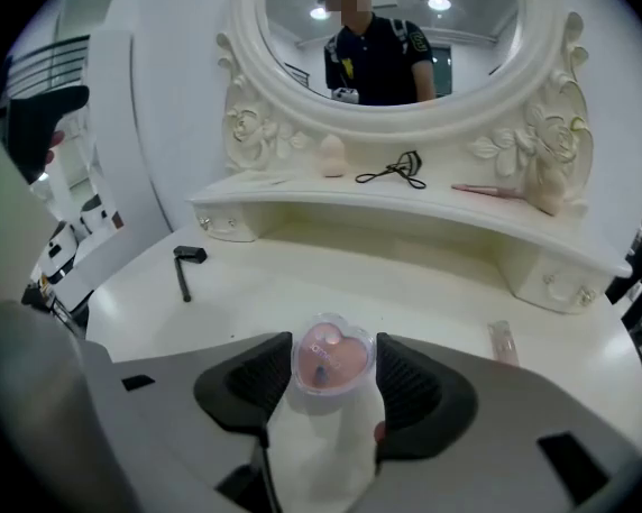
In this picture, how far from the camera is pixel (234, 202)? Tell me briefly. Seen from the camera, pixel (234, 202) lies at a depth of 243 mm.
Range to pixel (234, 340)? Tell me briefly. Measured from the camera, pixel (234, 340) is 143 mm away.
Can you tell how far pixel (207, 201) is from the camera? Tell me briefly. Pixel (207, 201) has a depth from the camera of 246 mm.
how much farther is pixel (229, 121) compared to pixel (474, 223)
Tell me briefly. Along the optical axis, pixel (229, 121) is offset behind pixel (474, 223) by 163 mm.
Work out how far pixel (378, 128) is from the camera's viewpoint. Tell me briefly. Relative to the camera, pixel (378, 128) sits at a depth of 187 mm.
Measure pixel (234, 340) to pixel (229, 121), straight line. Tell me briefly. Pixel (234, 340) and pixel (229, 121) are 400 mm apart.
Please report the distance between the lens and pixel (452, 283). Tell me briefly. The distance between the lens and pixel (452, 283) is 165 mm.
